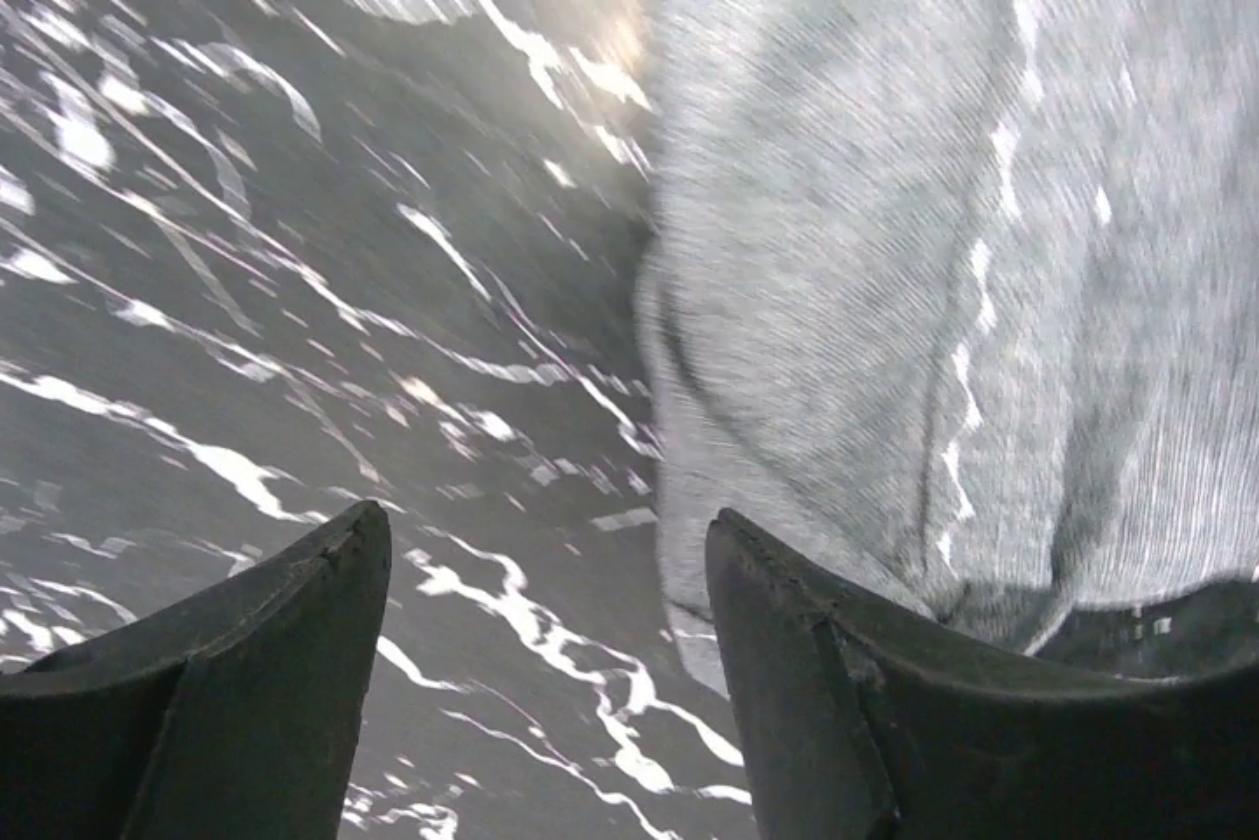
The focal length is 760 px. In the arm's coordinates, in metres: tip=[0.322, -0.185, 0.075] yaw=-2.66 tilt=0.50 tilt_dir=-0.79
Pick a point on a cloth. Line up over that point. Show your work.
Cloth: pixel (974, 293)
Where the gripper would land: (582, 406)
Error right in the picture ~ 0.092 m
Error up in the picture ~ 0.035 m
Picture right, in the arm's axes = (cos(yaw), sin(yaw)) = (cos(-2.66), sin(-2.66)) = (-0.886, -0.463)
Picture up, in the arm's axes = (-sin(yaw), cos(yaw)) = (0.463, -0.886)
Move = error right * picture right + error up * picture up = 0.092 * (-0.886, -0.463) + 0.035 * (0.463, -0.886) = (-0.065, -0.074) m
New position = tip + move = (0.322, -0.185) + (-0.065, -0.074) = (0.257, -0.259) m
Length of the move = sqrt((-0.065)**2 + (-0.074)**2) = 0.098 m
Lined up already (within 0.02 m)? 0.098 >= 0.02, so no
